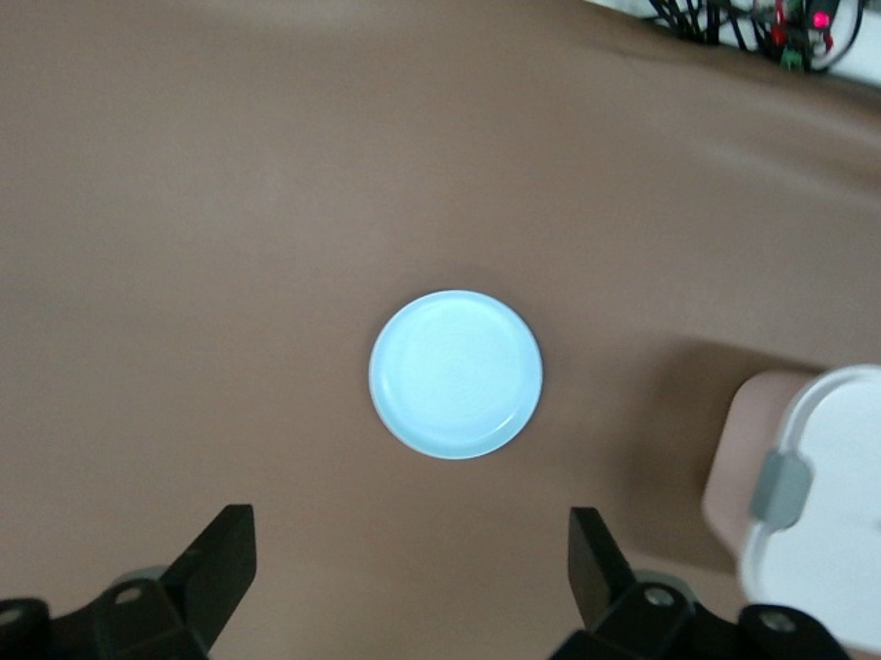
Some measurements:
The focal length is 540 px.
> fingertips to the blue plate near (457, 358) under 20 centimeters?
No.
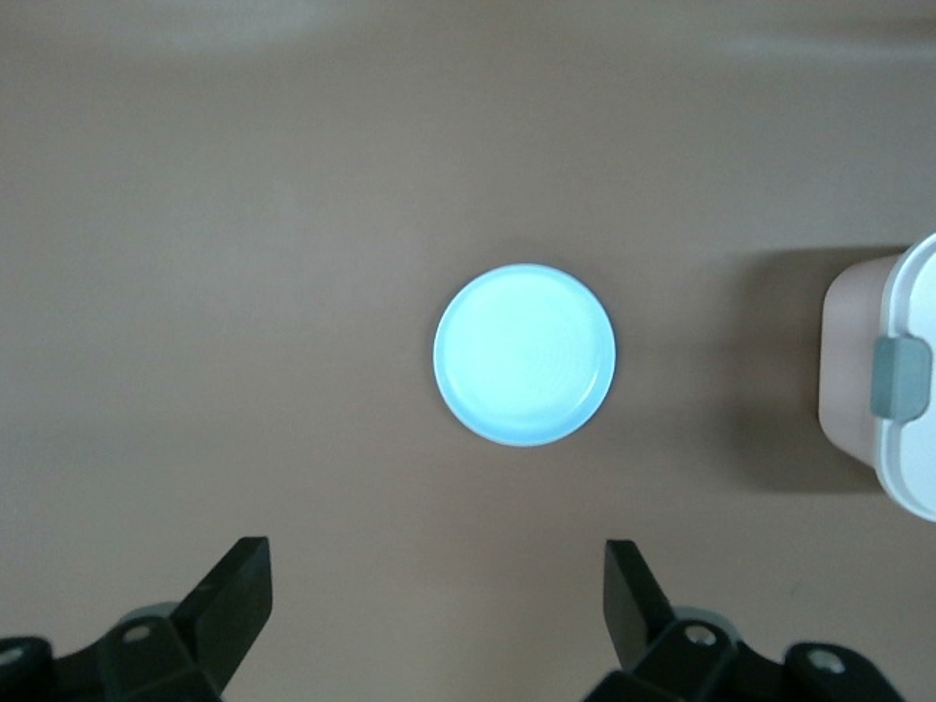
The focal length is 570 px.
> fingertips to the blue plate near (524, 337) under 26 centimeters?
No.
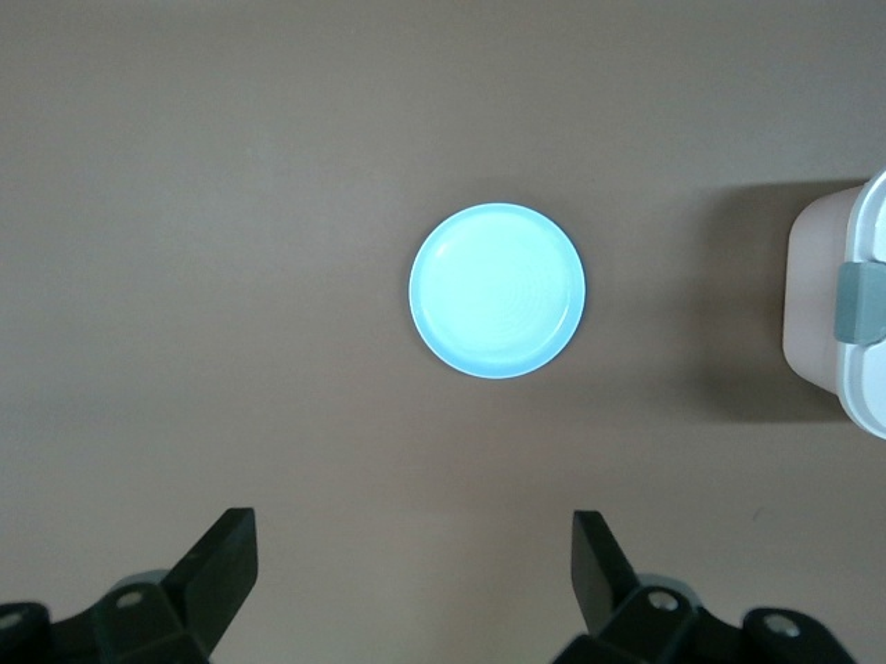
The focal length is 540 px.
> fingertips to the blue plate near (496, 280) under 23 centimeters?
No.
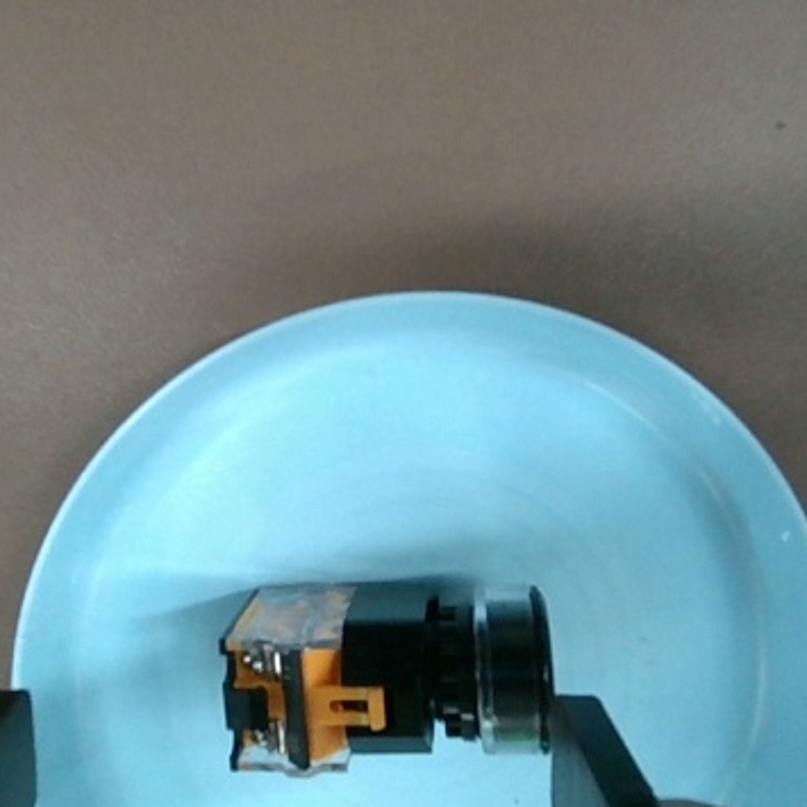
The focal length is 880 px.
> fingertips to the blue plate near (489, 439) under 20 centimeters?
Yes.
